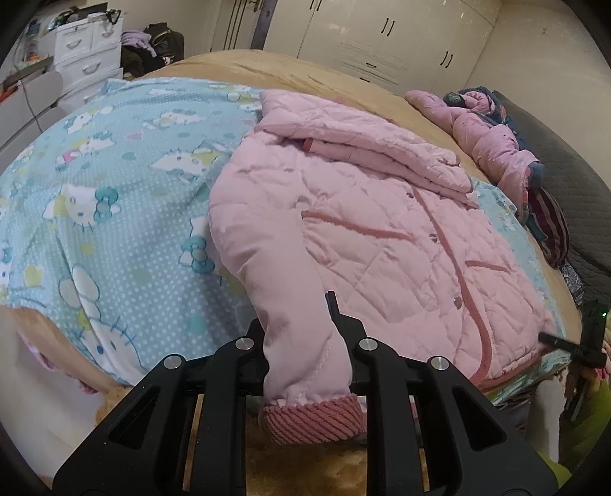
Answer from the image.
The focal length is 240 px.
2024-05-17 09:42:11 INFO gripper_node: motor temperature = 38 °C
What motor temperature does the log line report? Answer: 38 °C
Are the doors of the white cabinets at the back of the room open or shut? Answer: The cabinet doors are shut.
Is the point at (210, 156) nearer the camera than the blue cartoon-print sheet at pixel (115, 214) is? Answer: No
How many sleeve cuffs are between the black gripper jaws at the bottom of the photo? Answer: One
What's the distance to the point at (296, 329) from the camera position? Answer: Around 75 millimetres
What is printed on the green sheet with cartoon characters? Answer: The sheet with cartoon characters is blue, not green, and it shows white cartoon cats.
